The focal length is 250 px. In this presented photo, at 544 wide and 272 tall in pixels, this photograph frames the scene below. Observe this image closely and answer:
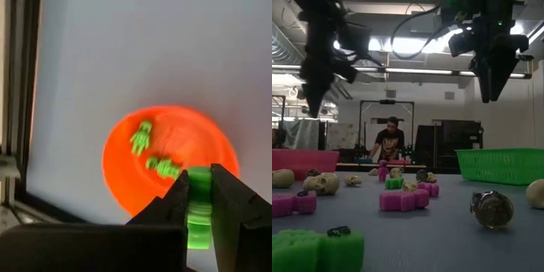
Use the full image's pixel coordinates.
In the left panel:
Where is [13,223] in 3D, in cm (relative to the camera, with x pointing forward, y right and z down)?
(33.3, -15.4, 11.1)

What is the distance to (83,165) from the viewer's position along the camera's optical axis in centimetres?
28.8

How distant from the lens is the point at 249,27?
0.179m

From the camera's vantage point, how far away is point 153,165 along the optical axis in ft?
0.783

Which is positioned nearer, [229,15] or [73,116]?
[229,15]

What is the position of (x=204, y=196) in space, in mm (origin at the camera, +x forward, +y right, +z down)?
(95, 27, 24)

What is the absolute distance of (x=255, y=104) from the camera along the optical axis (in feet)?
0.643

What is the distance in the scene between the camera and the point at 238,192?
2.98 inches

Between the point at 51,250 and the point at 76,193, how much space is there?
0.921 feet

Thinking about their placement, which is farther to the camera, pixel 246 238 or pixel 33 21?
pixel 33 21

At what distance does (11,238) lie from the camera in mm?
38

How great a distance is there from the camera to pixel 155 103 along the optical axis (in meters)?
0.230

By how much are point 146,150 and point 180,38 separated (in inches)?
4.22

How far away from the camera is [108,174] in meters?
0.225
